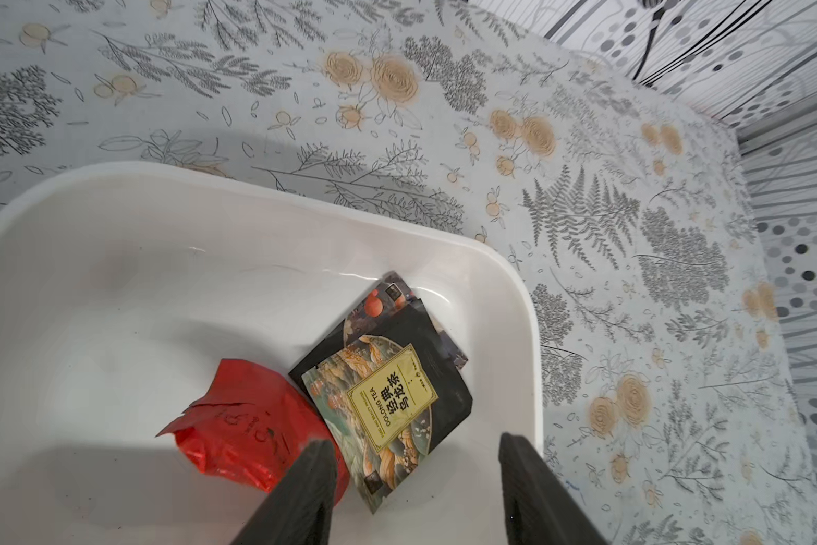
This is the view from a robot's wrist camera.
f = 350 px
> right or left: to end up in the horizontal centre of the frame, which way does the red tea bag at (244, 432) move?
right
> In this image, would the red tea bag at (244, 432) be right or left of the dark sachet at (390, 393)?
left
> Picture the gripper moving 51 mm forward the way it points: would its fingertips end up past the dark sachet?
no
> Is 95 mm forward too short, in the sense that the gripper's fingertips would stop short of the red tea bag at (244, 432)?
no
